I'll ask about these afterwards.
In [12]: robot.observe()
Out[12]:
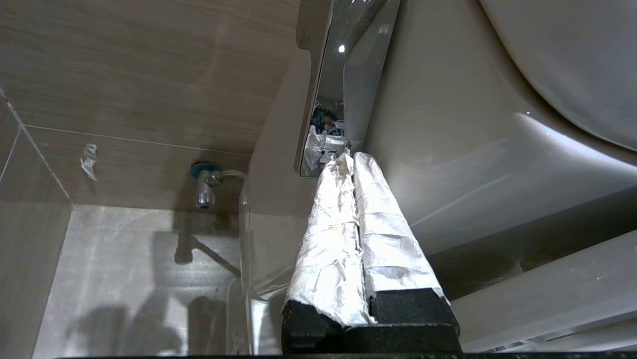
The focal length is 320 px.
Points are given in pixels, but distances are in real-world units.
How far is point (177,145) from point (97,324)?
Looks like 37.7 cm.
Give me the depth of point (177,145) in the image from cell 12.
About 51.2 cm from the camera.
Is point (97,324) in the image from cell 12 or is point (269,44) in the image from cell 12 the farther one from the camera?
Point (97,324) in the image from cell 12 is further.
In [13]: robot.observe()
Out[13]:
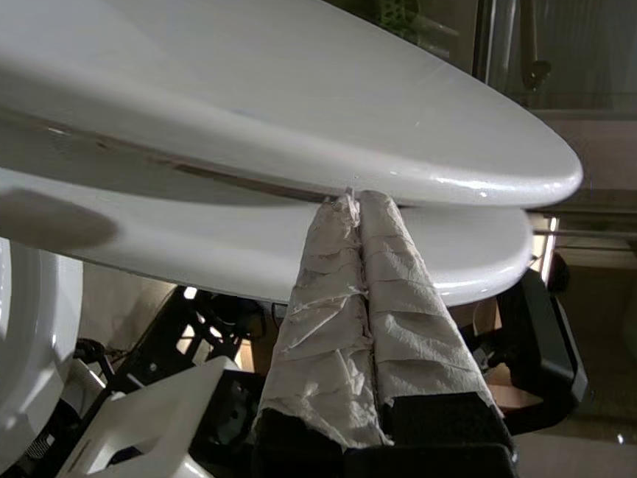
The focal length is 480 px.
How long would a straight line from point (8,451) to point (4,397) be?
Approximately 5.7 cm.
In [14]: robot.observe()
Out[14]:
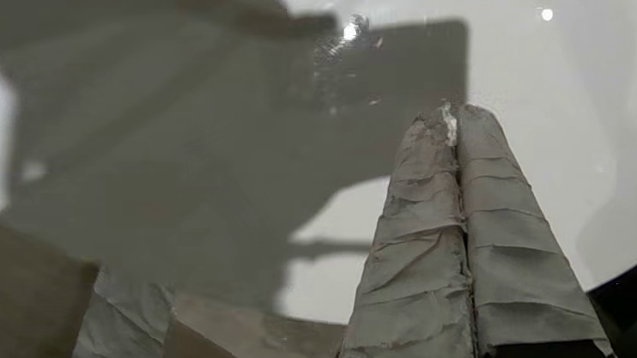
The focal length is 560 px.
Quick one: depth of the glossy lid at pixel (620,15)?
Maybe 20.1 cm.
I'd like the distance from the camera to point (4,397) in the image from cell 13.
The depth is 48.8 cm.
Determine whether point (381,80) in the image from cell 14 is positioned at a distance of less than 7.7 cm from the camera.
no
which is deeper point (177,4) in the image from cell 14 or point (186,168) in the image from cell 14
I think point (186,168) in the image from cell 14.
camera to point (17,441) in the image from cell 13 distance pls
The depth is 47.0 cm.
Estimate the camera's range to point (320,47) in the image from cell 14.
Looks like 17.5 cm.
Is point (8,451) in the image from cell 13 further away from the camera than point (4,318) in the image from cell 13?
no
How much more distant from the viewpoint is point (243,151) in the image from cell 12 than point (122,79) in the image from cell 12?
Around 15.8 cm, I think.
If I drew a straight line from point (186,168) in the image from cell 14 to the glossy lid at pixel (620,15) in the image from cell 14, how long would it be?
About 17.1 cm apart.
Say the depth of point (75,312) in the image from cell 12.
Depth: 58.8 cm.
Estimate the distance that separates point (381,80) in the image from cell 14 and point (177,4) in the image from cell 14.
Looks like 6.7 cm.
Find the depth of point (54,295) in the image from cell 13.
It's about 53.5 cm away.
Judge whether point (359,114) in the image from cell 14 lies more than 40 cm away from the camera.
no
